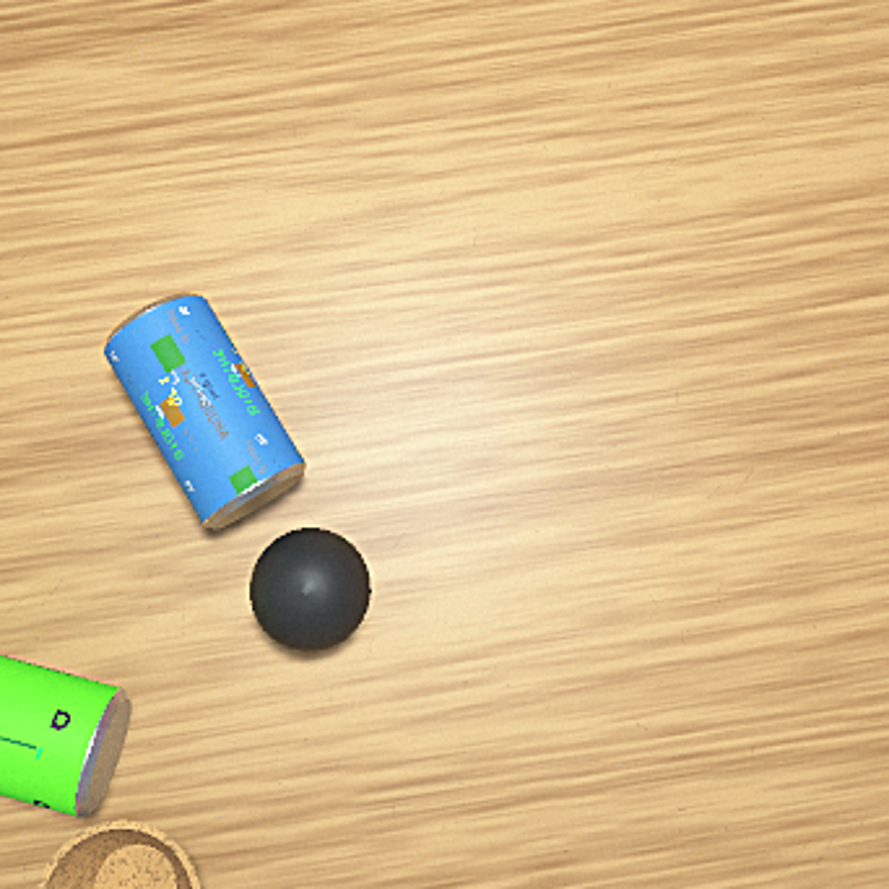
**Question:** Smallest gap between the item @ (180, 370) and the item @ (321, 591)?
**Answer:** 2.3 centimetres

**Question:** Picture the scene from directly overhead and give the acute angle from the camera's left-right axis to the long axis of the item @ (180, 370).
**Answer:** 58°

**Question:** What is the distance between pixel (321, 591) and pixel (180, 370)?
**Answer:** 14.0 centimetres

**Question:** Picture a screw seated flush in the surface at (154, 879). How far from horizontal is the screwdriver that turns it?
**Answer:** 90°

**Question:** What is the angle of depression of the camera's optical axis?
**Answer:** 83°

